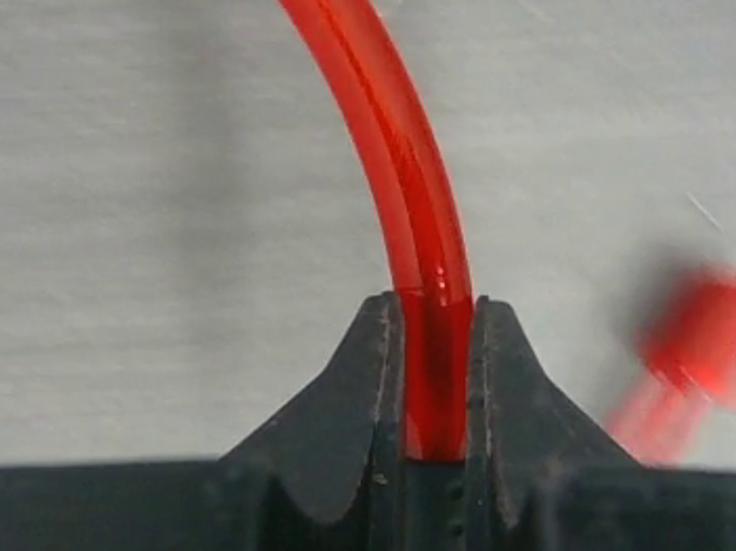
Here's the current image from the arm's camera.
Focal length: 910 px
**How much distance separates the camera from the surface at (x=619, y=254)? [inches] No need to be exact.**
About 10 inches

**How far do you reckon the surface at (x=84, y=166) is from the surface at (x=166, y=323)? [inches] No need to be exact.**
About 2 inches

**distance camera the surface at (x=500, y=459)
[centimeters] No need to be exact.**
About 8 centimeters

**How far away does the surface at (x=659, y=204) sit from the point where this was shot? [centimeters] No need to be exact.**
About 26 centimeters

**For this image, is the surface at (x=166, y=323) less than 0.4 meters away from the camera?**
Yes

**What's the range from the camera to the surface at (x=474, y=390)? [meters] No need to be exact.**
About 0.11 meters

